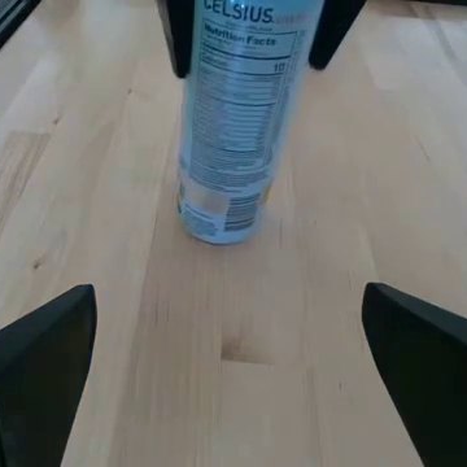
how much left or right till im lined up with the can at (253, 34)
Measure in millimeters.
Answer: Right 14 millimetres.
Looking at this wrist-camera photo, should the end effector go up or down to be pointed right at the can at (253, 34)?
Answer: Up.
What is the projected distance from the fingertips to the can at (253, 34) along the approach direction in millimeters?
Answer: 88 millimetres.
